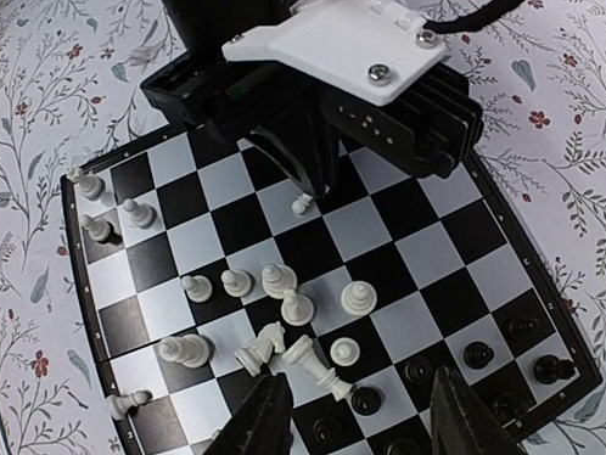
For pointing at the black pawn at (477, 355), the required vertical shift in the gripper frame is down.
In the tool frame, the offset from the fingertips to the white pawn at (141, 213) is 13.4 cm left, 3.4 cm down and 14.5 cm forward.
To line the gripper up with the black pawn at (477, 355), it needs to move 6.8 cm right.
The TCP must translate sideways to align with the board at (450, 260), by 5.6 cm right.
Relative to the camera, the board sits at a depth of 23.5 cm.
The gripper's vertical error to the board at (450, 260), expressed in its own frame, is 5.6 cm down.
